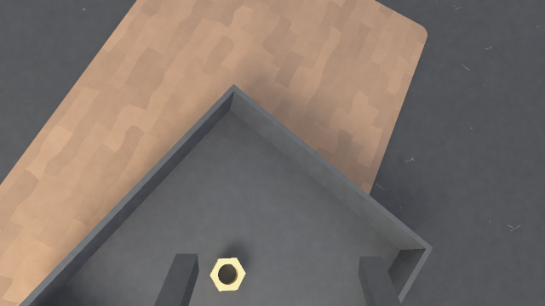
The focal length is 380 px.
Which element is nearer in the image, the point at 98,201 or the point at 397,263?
the point at 98,201

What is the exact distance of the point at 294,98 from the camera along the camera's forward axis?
38.8 cm

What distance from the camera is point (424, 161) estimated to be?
0.400 m

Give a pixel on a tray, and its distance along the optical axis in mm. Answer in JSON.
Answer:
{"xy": [241, 215], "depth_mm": 342}

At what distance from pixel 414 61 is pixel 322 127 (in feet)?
0.473

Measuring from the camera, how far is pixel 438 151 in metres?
0.407

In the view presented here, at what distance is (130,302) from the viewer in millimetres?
306

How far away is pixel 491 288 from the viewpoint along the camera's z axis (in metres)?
0.376

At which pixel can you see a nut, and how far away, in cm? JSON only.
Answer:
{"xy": [237, 280], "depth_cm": 31.4}

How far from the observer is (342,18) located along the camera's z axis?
1.404 feet

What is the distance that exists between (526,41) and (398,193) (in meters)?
0.282

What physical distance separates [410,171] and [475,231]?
9.1 centimetres

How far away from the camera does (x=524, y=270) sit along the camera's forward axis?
0.388 meters

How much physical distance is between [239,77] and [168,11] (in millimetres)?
102

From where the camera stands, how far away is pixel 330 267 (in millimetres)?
345

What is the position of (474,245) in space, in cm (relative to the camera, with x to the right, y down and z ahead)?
(20.7, 9.5, 38.5)

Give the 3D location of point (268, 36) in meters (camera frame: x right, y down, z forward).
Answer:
(-0.004, -0.125, 0.402)

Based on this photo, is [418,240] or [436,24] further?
[436,24]
